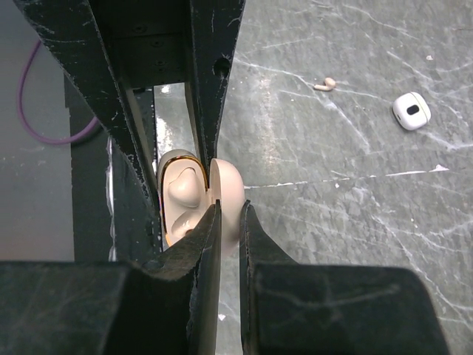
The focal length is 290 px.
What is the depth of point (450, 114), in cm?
44.6
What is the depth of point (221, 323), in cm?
9.6
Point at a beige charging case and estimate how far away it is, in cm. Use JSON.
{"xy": [186, 197], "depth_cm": 14.0}
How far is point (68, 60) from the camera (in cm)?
10.5
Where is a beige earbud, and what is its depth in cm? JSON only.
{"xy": [329, 81], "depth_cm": 43.5}
